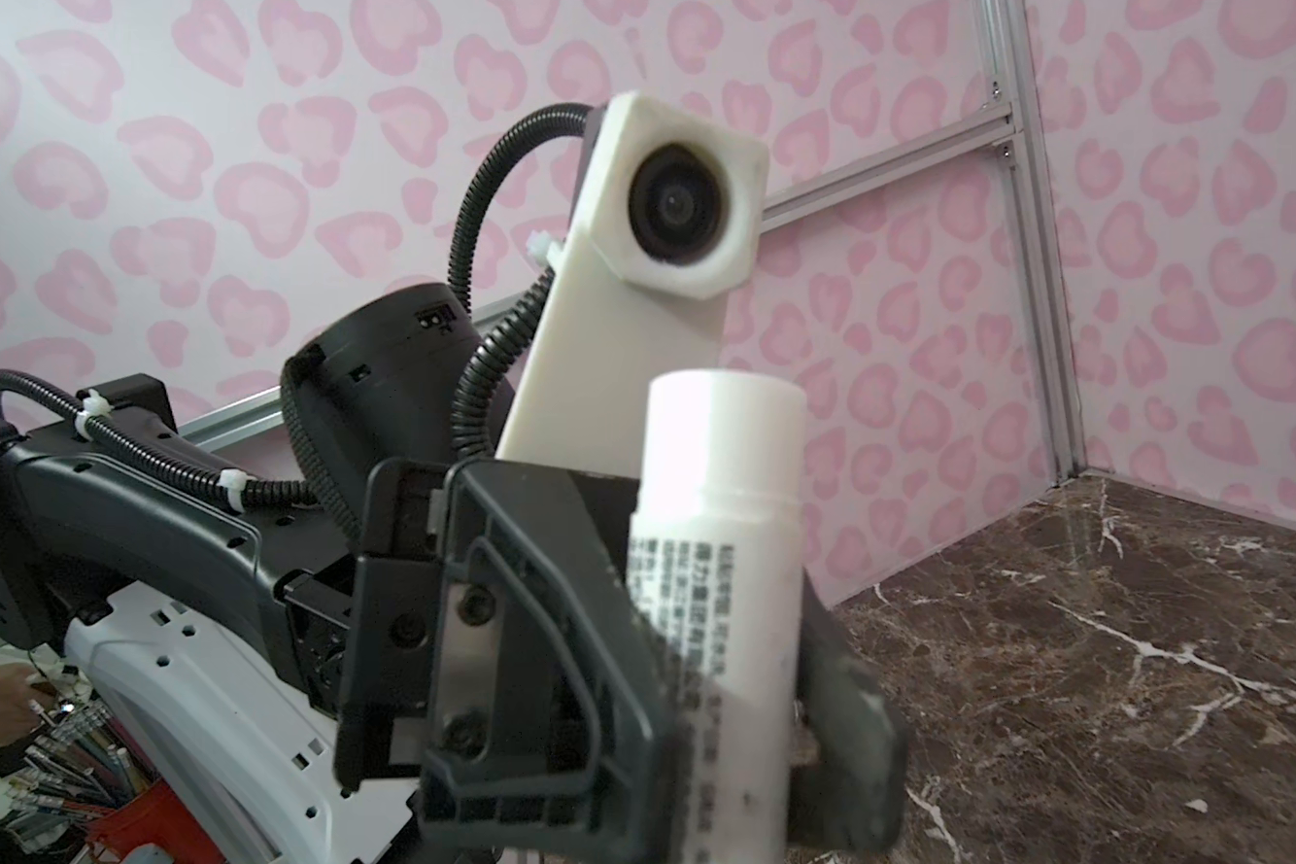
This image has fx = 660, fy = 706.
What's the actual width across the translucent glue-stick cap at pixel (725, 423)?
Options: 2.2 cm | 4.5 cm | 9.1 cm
2.2 cm
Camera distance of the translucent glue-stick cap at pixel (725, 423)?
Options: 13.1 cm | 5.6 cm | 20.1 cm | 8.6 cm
8.6 cm
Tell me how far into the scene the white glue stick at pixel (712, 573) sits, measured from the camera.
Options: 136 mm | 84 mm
84 mm
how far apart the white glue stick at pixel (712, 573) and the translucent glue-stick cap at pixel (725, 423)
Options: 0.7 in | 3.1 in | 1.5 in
0.7 in
